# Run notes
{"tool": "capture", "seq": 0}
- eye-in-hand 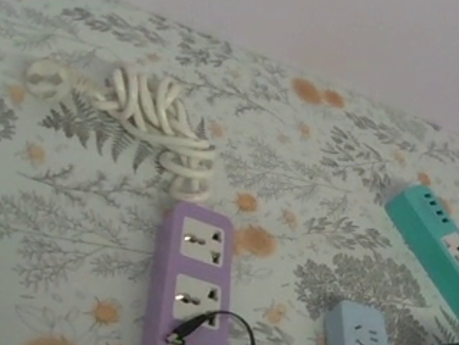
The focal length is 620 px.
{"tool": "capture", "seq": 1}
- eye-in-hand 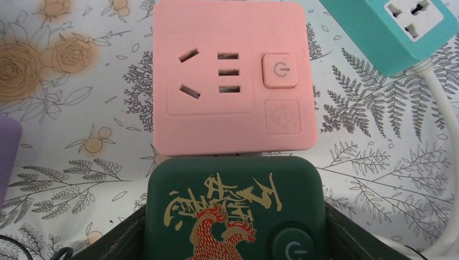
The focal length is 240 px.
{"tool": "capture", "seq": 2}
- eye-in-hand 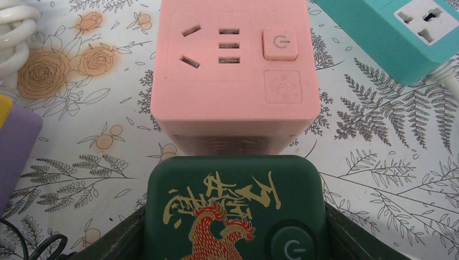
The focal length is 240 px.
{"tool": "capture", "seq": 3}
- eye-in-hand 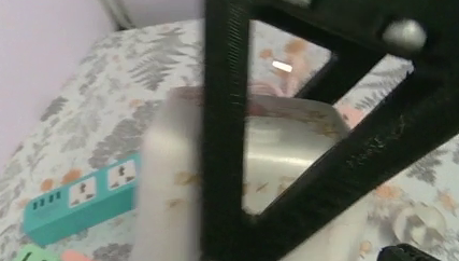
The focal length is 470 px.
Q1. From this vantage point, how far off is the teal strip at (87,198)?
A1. 0.494 meters

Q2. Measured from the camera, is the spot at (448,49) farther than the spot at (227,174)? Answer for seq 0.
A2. yes

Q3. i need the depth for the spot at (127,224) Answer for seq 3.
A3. 0.490 meters

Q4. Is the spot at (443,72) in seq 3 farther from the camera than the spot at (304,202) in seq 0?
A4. no

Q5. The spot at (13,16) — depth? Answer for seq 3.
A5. 0.658 meters

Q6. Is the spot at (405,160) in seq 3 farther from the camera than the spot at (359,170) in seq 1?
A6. no

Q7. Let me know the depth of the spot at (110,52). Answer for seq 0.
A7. 0.581 meters

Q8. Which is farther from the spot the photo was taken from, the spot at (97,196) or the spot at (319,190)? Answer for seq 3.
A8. the spot at (97,196)

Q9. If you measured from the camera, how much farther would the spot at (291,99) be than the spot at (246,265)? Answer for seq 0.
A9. 0.176 meters

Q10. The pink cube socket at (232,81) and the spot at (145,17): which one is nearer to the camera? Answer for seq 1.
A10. the pink cube socket at (232,81)

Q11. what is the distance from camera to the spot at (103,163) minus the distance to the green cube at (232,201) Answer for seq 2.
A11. 0.087 meters

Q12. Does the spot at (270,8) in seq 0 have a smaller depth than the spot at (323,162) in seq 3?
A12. no

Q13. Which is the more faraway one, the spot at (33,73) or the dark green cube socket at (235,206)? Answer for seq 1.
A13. the spot at (33,73)

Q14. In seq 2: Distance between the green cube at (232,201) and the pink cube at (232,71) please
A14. 0.044 meters

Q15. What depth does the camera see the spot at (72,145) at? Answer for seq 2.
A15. 0.162 meters

